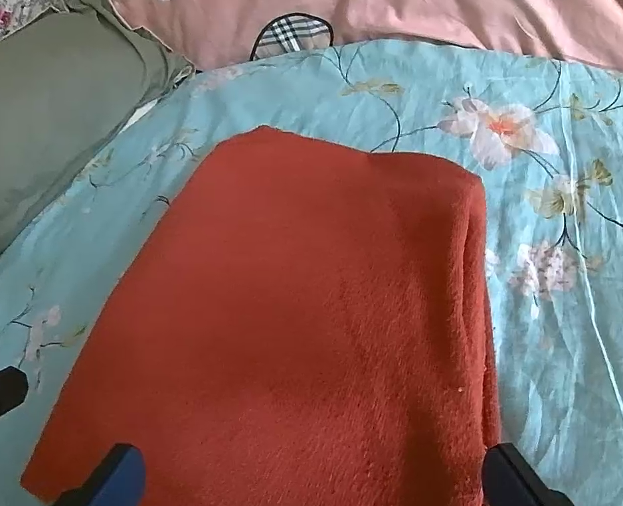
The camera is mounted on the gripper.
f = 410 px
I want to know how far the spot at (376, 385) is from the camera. Around 16.3 centimeters.
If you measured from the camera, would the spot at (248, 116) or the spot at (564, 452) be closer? The spot at (564, 452).
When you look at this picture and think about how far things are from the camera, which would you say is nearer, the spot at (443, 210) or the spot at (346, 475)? It looks like the spot at (346, 475) is nearer.
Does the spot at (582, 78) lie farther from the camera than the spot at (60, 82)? No.
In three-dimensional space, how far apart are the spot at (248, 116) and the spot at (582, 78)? ~37.1 centimeters
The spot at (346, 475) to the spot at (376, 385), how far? Straight line: 4.0 centimeters.
